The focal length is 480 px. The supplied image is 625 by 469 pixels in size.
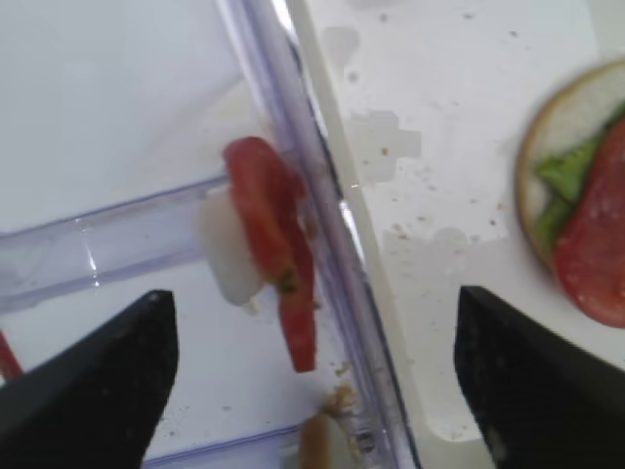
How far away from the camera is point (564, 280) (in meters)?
0.193

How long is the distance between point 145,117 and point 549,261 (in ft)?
0.591

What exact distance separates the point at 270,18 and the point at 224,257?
0.097 m

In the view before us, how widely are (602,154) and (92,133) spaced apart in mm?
203

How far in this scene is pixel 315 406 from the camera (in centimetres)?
24.8

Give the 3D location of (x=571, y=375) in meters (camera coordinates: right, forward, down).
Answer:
(0.041, 0.076, 0.026)

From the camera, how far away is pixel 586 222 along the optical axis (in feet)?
0.602

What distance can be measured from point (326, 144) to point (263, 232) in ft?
0.209

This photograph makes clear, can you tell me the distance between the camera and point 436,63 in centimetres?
19.2

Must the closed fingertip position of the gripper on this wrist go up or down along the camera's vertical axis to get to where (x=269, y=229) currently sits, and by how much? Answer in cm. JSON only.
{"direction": "up", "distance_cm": 2.3}

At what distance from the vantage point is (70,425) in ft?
0.229

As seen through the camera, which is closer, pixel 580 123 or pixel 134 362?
pixel 134 362

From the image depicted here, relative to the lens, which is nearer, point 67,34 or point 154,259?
point 67,34

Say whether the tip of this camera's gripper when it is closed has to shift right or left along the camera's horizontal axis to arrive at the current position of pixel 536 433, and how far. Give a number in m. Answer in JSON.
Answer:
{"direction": "right", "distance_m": 0.036}

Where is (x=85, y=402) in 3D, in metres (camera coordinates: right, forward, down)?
(-0.035, 0.075, 0.029)

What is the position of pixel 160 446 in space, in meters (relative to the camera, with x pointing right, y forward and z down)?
(-0.081, 0.256, 0.124)

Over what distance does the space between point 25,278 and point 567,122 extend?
24.6cm

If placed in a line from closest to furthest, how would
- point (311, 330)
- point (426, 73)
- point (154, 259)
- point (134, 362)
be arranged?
point (134, 362)
point (311, 330)
point (426, 73)
point (154, 259)

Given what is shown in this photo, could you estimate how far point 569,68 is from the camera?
193 millimetres

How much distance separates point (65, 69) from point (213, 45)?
2.39 inches

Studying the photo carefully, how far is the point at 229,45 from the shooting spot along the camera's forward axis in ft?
0.628

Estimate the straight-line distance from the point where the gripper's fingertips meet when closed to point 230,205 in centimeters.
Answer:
5.1

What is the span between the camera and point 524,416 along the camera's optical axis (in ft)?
0.279

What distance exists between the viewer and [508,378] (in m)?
0.091

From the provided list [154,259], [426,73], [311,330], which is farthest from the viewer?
[154,259]

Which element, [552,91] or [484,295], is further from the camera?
[552,91]

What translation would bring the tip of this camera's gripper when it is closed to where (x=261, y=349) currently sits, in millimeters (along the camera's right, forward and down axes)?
(-27, 116, 40)
